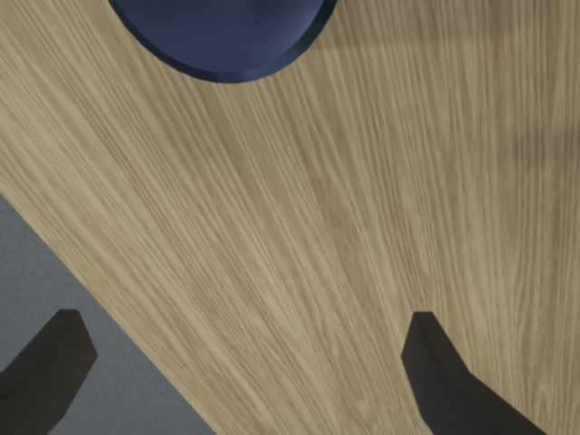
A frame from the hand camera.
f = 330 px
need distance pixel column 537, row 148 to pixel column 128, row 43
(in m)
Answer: It's about 0.271 meters.
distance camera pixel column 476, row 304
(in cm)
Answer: Close to 30.0 centimeters.
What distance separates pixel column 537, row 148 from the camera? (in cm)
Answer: 22.5 centimeters, roughly.
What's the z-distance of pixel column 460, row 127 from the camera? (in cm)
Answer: Its depth is about 22.0 centimeters.
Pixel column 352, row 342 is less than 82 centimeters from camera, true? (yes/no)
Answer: yes
